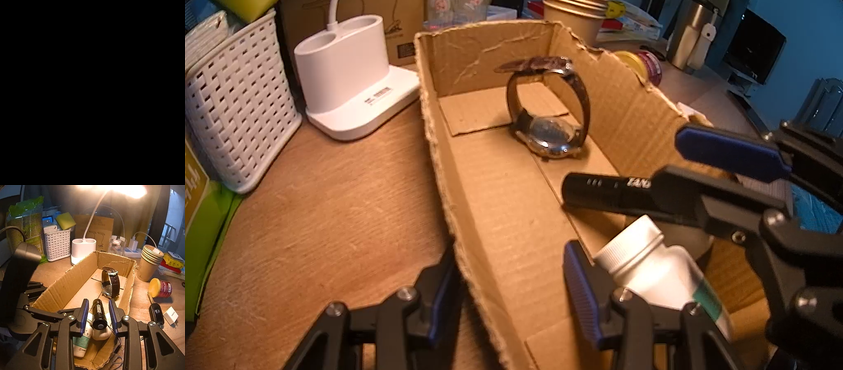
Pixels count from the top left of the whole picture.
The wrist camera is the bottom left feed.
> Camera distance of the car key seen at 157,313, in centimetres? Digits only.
15.7
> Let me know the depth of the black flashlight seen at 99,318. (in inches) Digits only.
4.2
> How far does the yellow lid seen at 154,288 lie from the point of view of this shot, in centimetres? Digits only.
20.0
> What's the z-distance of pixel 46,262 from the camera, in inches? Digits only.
12.2
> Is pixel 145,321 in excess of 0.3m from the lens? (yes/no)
no
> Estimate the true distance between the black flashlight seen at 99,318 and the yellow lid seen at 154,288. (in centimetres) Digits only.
18.8
